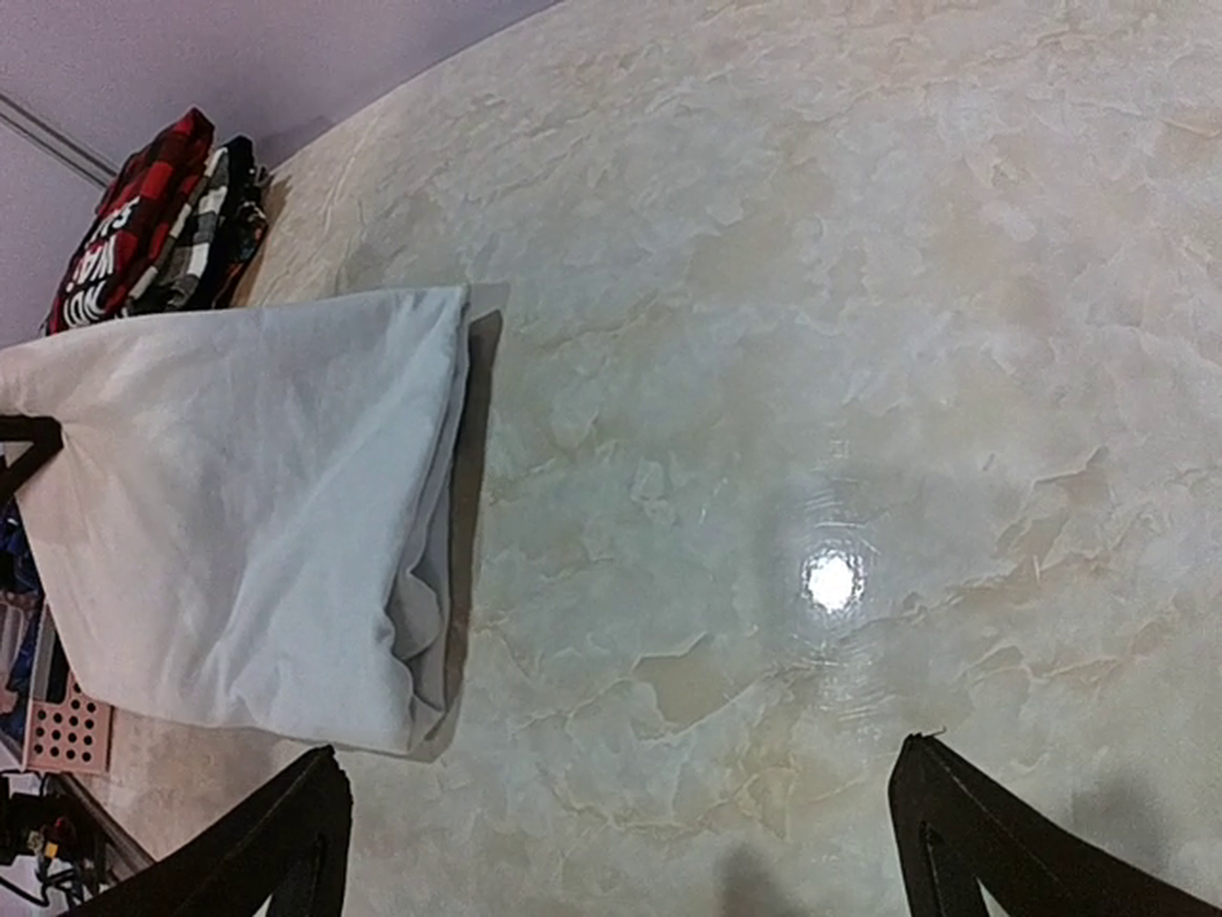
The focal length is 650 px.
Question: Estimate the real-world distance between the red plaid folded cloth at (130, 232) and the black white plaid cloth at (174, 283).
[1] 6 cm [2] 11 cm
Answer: [1]

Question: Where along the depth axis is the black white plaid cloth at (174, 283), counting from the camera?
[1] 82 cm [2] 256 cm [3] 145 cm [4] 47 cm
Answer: [4]

